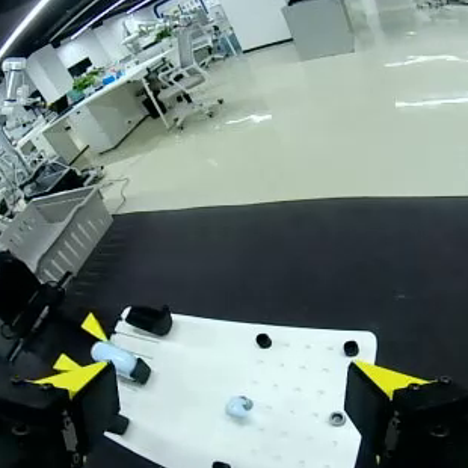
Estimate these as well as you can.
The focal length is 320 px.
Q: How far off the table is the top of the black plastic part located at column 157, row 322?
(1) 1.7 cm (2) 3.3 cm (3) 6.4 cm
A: (2)
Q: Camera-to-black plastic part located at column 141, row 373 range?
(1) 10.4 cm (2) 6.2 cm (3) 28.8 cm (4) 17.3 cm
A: (3)
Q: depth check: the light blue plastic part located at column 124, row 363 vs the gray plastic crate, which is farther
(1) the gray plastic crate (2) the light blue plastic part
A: (1)
